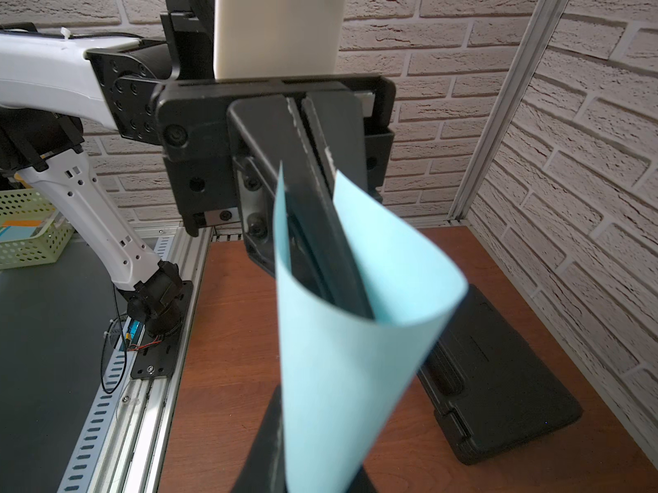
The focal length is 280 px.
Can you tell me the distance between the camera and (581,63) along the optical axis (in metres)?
0.54

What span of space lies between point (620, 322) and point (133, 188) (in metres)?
1.02

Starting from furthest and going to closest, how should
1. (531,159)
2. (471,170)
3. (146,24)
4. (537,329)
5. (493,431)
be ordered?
(471,170) > (531,159) > (537,329) > (146,24) > (493,431)

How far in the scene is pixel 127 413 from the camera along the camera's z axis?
1.389 feet

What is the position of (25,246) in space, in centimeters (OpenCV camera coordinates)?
(-69.3, 0.1, 57.2)

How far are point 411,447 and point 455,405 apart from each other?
0.09m

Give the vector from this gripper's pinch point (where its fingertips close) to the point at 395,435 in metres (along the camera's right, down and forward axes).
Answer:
(0.106, 0.220, 0.341)

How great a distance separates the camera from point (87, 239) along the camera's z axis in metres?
0.38

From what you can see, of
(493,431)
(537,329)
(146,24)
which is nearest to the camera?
(493,431)

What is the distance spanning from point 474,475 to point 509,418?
3.62 inches

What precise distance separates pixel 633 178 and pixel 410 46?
1.412 ft

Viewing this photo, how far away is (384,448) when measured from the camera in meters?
0.42

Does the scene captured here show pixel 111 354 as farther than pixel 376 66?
No

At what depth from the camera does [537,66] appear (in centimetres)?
61.6

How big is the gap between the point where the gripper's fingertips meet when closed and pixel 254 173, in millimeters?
80

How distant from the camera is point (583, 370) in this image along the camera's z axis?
548 millimetres

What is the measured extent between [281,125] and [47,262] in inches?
33.11

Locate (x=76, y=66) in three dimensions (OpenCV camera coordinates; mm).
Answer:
(-190, -126, 190)

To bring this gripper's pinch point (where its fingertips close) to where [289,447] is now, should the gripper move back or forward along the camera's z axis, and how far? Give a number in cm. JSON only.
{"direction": "back", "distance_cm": 3.8}

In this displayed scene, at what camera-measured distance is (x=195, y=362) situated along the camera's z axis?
48.7 cm

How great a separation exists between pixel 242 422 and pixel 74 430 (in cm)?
26.1

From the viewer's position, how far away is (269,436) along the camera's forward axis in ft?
0.23

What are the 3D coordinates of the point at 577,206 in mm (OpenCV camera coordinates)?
(459, -70, 556)

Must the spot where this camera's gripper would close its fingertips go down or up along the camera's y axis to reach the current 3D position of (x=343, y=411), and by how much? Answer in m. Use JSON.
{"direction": "up", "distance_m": 0.021}

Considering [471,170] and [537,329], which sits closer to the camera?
[537,329]

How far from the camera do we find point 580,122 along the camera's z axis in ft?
1.79
